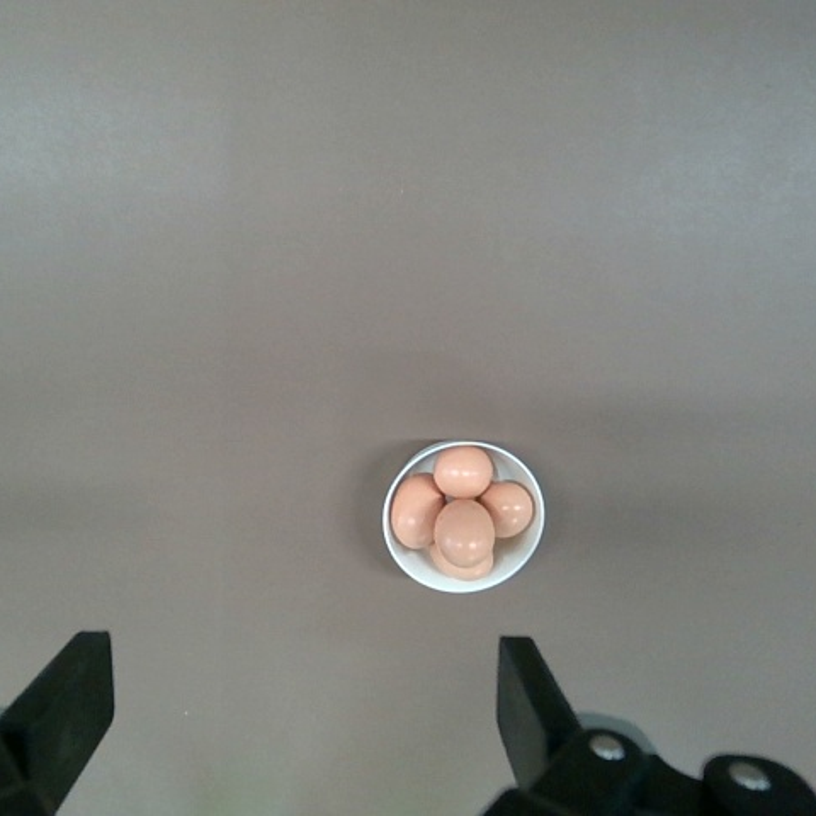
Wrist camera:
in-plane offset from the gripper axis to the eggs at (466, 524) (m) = 0.090 to the right, 0.051 down
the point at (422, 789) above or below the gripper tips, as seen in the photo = below
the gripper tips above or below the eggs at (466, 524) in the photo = below
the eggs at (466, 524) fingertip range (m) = 0.300
